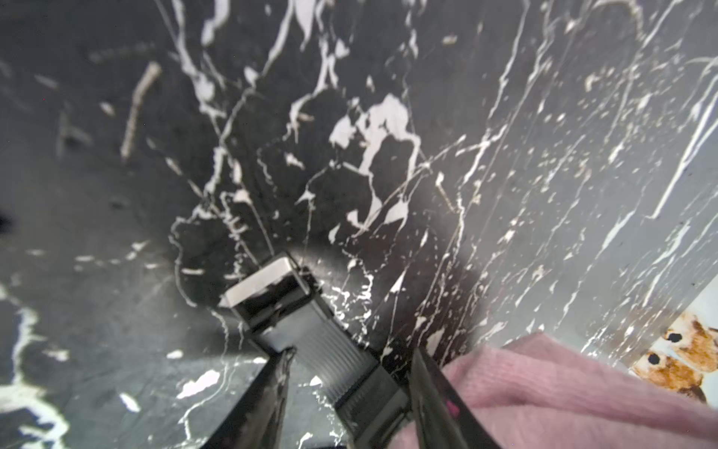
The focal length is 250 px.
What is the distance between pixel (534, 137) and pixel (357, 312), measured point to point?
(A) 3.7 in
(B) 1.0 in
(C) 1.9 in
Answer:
(A)
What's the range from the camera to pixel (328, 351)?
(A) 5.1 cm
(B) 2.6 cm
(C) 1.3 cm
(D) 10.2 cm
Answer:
(D)
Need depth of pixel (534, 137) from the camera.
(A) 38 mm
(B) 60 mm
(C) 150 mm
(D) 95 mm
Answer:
(D)
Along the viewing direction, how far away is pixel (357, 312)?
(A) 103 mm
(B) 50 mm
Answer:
(A)
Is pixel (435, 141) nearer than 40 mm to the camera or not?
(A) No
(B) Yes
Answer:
(A)
